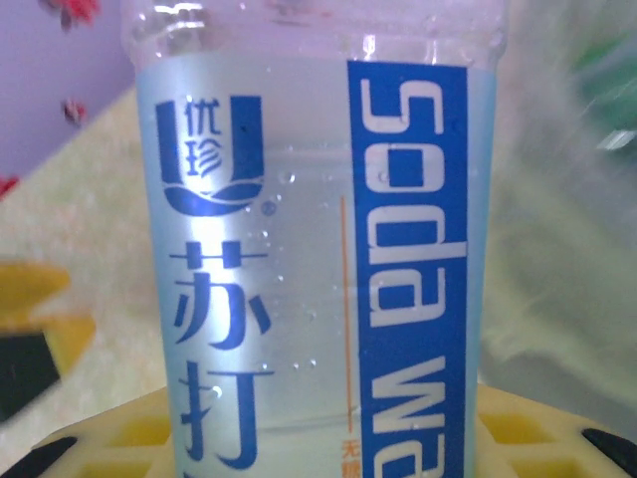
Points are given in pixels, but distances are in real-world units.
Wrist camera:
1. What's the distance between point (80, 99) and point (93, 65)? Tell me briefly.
The distance of point (80, 99) from point (93, 65) is about 61mm.
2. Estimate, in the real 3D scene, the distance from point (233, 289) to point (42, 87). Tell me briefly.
The distance from point (233, 289) to point (42, 87) is 733mm.
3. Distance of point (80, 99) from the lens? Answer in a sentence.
From where the picture was taken, point (80, 99) is about 650mm away.
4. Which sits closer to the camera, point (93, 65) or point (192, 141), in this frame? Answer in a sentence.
Comparing point (93, 65) with point (192, 141), the nearer to the camera is point (192, 141).
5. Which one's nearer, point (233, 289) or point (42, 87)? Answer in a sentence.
Checking point (233, 289) against point (42, 87), the one with less depth is point (233, 289).
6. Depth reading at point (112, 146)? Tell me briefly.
The camera depth at point (112, 146) is 573mm.
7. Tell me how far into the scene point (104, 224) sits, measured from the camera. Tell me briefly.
In this image, the depth of point (104, 224) is roughly 498mm.
